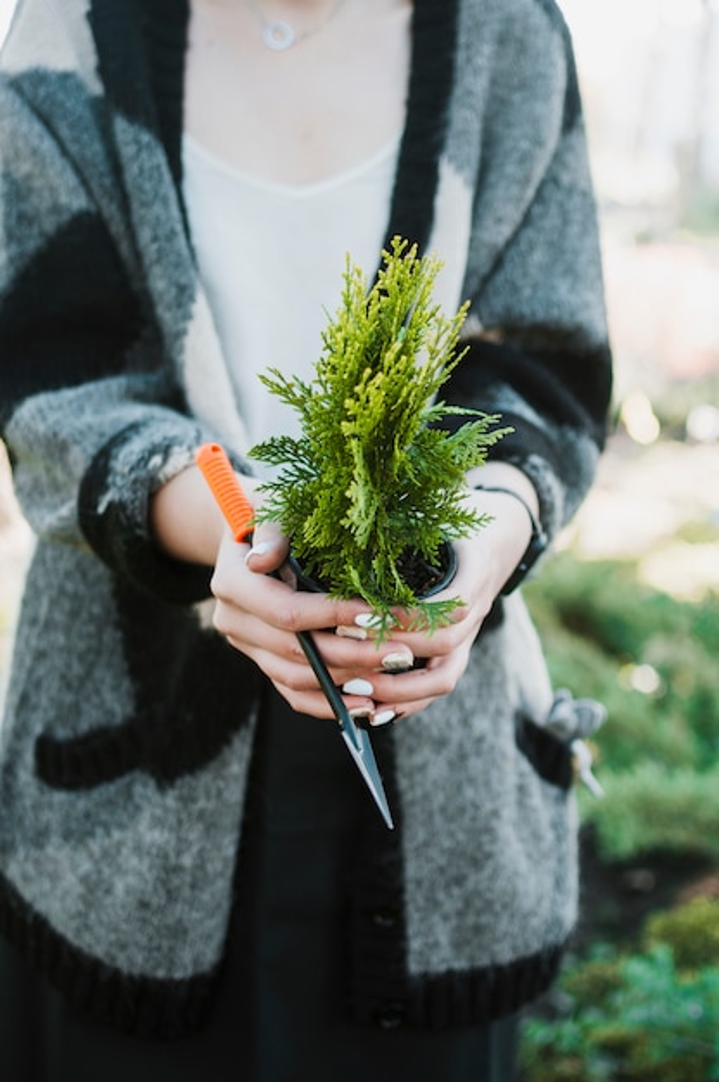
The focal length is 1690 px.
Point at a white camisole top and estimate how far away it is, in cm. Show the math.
Pixel: (280, 265)
Opposite edges: (260, 469), (298, 185)
Span in the image = √((298 - 260)² + (469 - 185)²) = 287 px
Actual span ≈ 20.4 cm
Depth = focal length × actual span / span in the image = 1690 × 20.4 / 287 = 120.1 cm
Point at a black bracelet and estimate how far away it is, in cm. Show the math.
Pixel: (533, 541)
Opposite edges: (510, 490), (526, 576)
Span in the image = √((526 - 510)² + (576 - 490)²) = 87 px
Actual span ≈ 5.9 cm
Depth = focal length × actual span / span in the image = 1690 × 5.9 / 87 = 114.6 cm
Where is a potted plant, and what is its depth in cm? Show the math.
Pixel: (377, 450)
Opposite edges: (377, 633), (394, 239)
Span in the image = √((394 - 377)² + (633 - 239)²) = 394 px
Actual span ≈ 20.7 cm
Depth = focal length × actual span / span in the image = 1690 × 20.7 / 394 = 88.8 cm
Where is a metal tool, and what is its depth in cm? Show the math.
Pixel: (241, 533)
Opposite edges: (203, 446), (393, 827)
Span in the image = √((393 - 203)² + (827 - 446)²) = 426 px
Actual span ≈ 24.2 cm
Depth = focal length × actual span / span in the image = 1690 × 24.2 / 426 = 96.0 cm
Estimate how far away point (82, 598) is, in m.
1.218
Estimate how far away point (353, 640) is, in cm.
92.6
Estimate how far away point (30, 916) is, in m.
1.218
